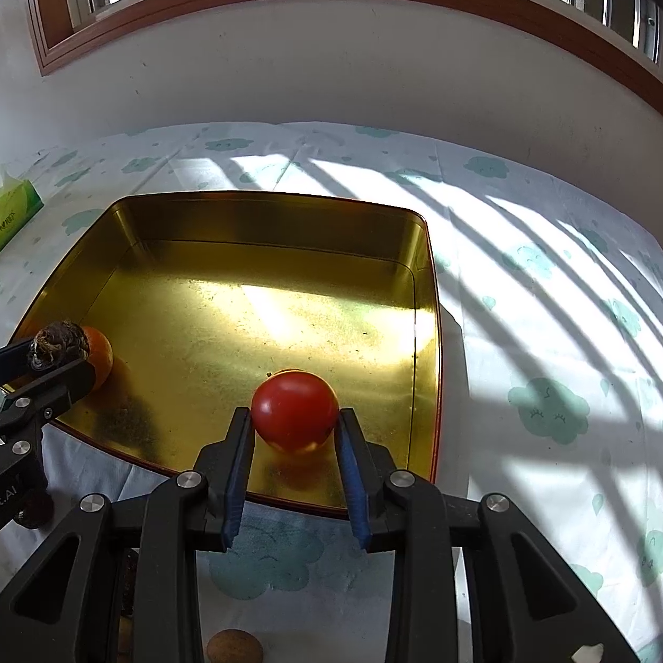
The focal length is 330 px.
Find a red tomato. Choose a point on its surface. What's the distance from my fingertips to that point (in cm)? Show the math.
Where the fingertips would meet: pixel (295, 423), depth ~ 12.9 cm
Red tomato: pixel (295, 404), depth ~ 10.9 cm
Ahead = object depth - fingertip depth = 10.9 - 12.9 = -2.0 cm
Right of the fingertips ~ 0.0 cm
Down from the fingertips ~ -1.3 cm
Straight-line distance = sqrt(ahead**2 + right**2 + down**2) = sqrt((-2.0)**2 + 0.0**2 + (-1.3)**2) = 2.4 cm
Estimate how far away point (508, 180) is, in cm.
30.7
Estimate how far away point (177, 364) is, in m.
0.19
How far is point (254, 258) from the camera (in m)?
0.24
